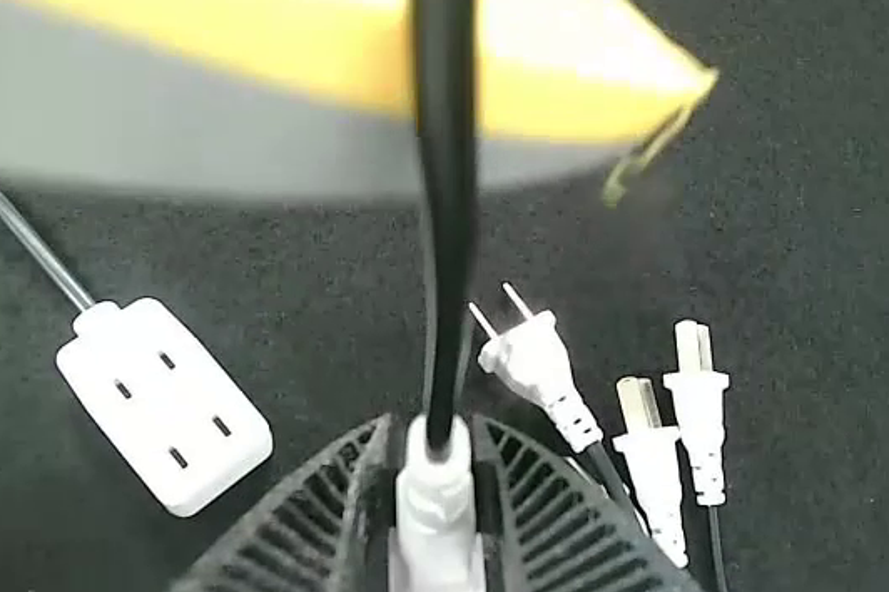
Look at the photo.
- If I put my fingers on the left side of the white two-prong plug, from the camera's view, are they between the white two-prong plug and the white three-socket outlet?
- Yes.
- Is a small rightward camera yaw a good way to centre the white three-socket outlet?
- No.
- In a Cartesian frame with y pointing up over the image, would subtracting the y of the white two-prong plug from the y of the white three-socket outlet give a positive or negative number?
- Positive.
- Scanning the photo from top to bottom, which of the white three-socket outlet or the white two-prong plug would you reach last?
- The white two-prong plug.
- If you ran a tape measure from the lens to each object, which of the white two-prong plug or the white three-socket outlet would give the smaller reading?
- The white two-prong plug.
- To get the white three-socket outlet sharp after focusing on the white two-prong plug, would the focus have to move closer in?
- No.
